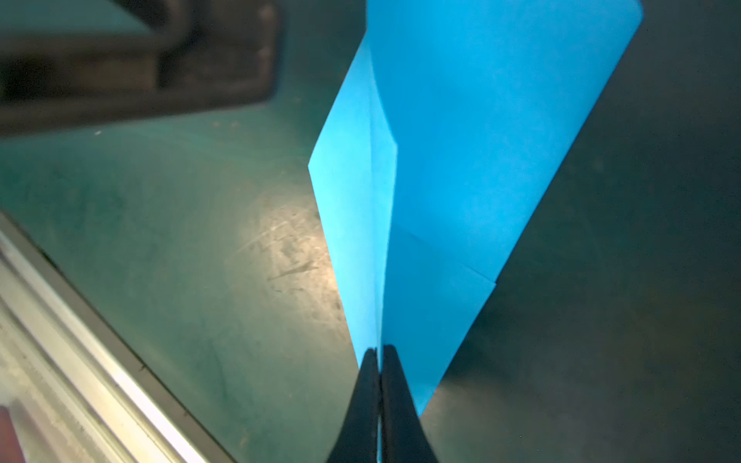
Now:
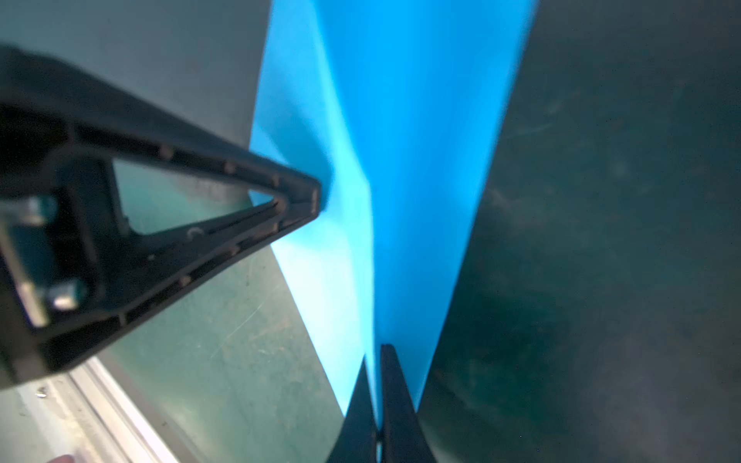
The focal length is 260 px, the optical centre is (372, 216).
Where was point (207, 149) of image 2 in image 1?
moved
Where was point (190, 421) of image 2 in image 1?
[180, 361]
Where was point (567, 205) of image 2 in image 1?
[561, 187]
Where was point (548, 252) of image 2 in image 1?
[544, 219]
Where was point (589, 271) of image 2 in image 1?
[570, 235]
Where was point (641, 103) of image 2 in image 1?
[617, 124]
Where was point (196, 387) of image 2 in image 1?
[194, 327]
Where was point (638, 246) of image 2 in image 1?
[603, 220]
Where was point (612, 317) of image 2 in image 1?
[580, 269]
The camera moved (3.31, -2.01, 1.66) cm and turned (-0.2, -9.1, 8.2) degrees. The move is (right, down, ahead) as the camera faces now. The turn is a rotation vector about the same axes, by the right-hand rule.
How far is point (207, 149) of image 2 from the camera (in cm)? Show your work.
Match in image 1: it moved, so can't triangulate
Estimated depth ≈ 7.1 cm
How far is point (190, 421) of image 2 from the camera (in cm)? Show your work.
Match in image 1: (180, 361)
Lens distortion: small, but non-square pixels can throw off triangulation
Estimated depth ≈ 15.9 cm
